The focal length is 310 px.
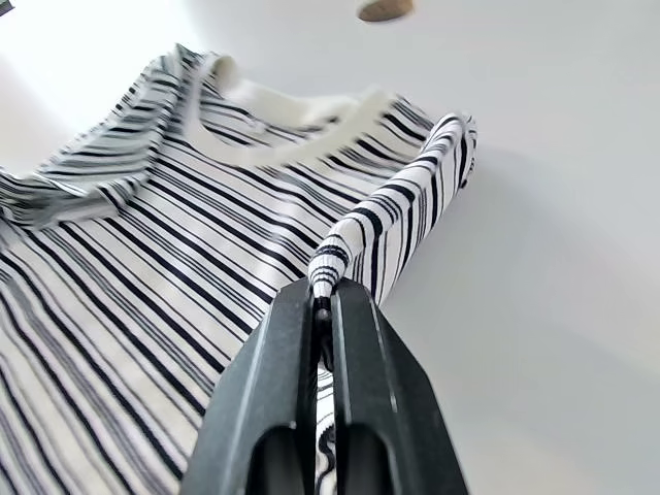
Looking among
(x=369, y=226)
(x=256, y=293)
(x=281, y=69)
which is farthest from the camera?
(x=281, y=69)

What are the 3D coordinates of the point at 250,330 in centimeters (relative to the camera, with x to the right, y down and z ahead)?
(-3.9, 3.2, 15.6)

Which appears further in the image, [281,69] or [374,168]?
[281,69]

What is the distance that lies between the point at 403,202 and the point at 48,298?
0.211 m

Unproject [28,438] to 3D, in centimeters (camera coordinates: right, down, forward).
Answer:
(-14.2, 8.2, 14.5)

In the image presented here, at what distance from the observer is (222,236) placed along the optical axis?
18.7 cm

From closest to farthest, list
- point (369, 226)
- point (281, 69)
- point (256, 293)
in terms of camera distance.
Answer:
point (369, 226) → point (256, 293) → point (281, 69)

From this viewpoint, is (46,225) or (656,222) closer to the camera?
(656,222)

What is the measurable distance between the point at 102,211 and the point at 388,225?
19.8 cm

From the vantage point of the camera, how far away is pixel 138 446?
5.37 inches

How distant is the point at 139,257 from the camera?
19.2 cm

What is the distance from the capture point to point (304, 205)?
0.184m

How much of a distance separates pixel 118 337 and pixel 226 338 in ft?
0.200

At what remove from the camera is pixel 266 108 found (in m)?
0.232

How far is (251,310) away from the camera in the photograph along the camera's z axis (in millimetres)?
160

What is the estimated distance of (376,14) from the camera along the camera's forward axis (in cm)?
28.2

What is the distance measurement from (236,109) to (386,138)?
121mm

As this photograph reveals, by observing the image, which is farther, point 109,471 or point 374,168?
point 374,168

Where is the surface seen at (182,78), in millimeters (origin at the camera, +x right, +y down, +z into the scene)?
(-120, -154, 259)

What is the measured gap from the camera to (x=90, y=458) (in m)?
0.137

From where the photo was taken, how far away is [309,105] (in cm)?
22.4

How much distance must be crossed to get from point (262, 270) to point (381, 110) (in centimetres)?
12.7

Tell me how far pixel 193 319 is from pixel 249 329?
32 millimetres
